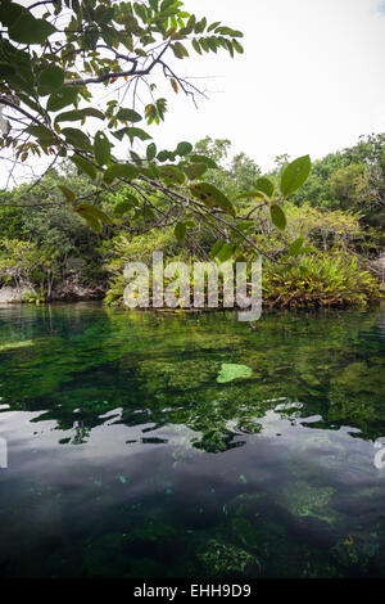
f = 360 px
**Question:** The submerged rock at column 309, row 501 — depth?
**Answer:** 3.57 m from the camera.

